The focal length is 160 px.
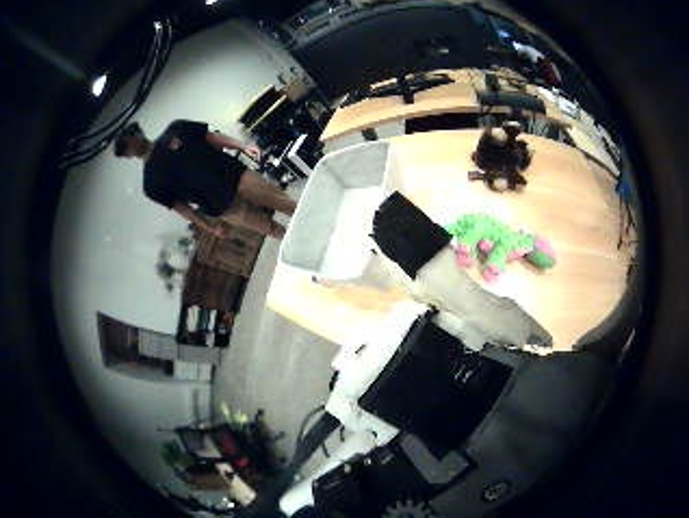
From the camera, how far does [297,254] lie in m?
0.429

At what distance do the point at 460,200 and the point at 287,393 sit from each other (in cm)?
197.3

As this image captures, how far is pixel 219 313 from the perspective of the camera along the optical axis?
2006mm

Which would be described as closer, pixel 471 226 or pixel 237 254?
pixel 471 226

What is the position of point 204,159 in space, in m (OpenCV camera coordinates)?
(-0.846, -0.599, 0.679)

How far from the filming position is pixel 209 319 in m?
1.794

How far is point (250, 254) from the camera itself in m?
2.158

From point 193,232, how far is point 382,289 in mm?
2297

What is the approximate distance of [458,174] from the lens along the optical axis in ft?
1.225

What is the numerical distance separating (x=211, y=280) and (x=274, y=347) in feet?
3.977

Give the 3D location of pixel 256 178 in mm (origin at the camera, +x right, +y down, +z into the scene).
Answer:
(-641, -584, 1026)

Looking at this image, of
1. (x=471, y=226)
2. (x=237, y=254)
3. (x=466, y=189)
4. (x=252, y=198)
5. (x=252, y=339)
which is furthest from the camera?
(x=237, y=254)

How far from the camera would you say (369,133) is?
0.923m

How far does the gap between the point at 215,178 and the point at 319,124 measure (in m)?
2.360

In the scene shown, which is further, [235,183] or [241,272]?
[241,272]

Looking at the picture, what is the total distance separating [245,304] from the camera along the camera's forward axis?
207.2cm

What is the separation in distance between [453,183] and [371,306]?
0.405m

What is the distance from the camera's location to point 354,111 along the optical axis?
26.90 inches

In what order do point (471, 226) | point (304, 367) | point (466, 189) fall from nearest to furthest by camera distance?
1. point (471, 226)
2. point (466, 189)
3. point (304, 367)

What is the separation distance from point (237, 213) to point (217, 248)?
1.105 m

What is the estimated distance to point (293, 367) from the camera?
4.491ft

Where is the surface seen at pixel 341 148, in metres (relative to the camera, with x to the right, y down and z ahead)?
(-0.043, -1.623, 2.108)

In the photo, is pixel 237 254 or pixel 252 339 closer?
pixel 252 339
